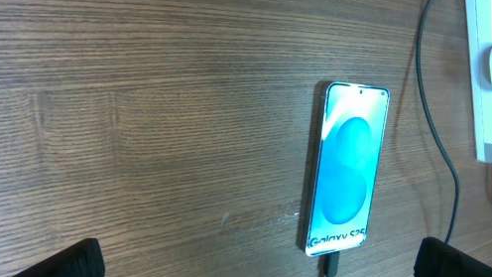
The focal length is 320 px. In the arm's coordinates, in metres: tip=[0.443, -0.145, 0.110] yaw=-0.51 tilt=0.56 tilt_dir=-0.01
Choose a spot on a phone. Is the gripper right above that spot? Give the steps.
Phone: pixel (356, 102)
Where the gripper would land: (164, 160)
Offset right in the image ≈ 0.154 m
Offset up in the image ≈ 0.032 m
Image right, in the arm's axes = (cos(yaw), sin(yaw)) = (cos(-0.51), sin(-0.51)) = (0.873, -0.488)
Image up, in the arm's axes = (-sin(yaw), cos(yaw)) = (0.488, 0.873)
Move = offset right * image right + offset up * image up = 0.154 * (0.873, -0.488) + 0.032 * (0.488, 0.873) = (0.150, -0.047) m
Goal = tip + move = (0.443, -0.145) + (0.150, -0.047) = (0.593, -0.192) m
Length of the move = sqrt(0.150^2 + (-0.047)^2) = 0.157 m
Lined up (within 0.02 m)? 0.157 >= 0.02, so no
